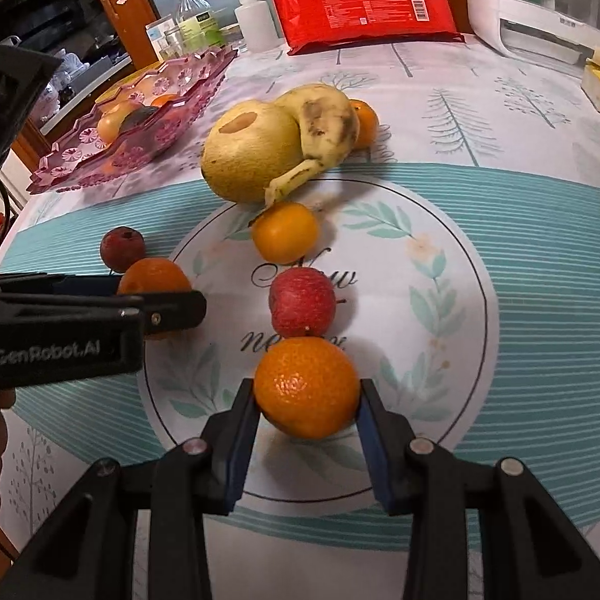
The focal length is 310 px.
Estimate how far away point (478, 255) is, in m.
0.152
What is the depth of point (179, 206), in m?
0.225
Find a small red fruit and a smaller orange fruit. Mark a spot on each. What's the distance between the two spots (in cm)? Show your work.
Small red fruit: pixel (301, 294), depth: about 13.2 cm
Smaller orange fruit: pixel (284, 234), depth: about 15.1 cm
Offset in the image plane: about 3.2 cm
Depth offset = 15.1 - 13.2 = 1.9 cm
Straight-line distance = sqrt(offset in the image plane^2 + depth offset^2) = sqrt(3.2^2 + 1.9^2) = 3.7 cm
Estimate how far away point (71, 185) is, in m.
0.208
